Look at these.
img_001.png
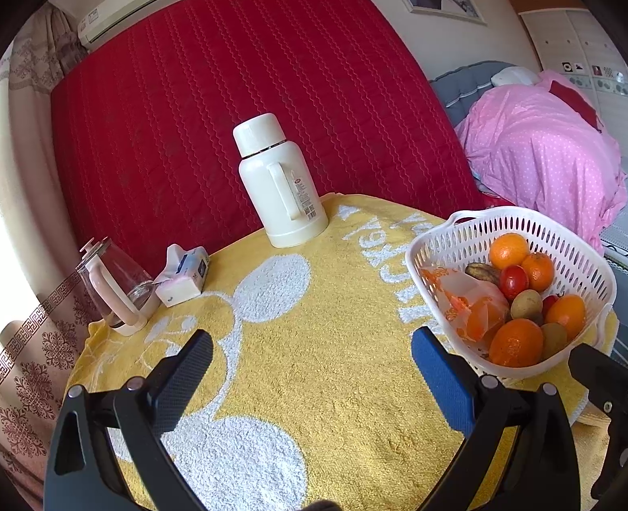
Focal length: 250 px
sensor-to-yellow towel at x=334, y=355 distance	8.9 in.
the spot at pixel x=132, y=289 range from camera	16.3 in.
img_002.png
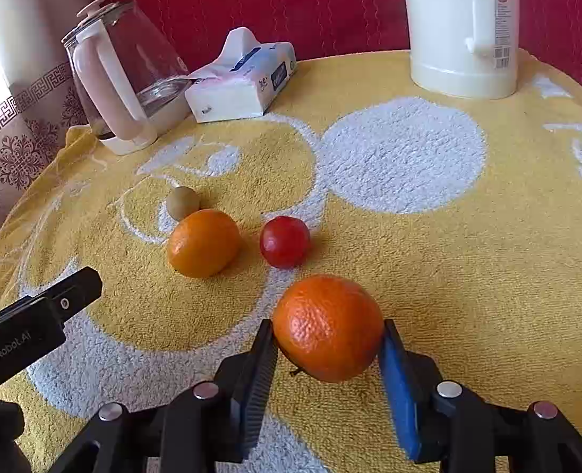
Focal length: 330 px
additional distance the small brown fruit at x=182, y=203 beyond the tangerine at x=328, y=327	5.1 in.
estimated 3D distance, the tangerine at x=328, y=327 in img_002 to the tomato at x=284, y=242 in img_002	3.1 in.
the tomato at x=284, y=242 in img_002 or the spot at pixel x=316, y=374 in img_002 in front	The spot at pixel x=316, y=374 in img_002.
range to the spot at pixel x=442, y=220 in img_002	7.0 in.
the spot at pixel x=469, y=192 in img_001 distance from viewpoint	37.3 in.
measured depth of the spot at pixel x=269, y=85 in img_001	30.8 in.
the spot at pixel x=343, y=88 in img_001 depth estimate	32.5 in.
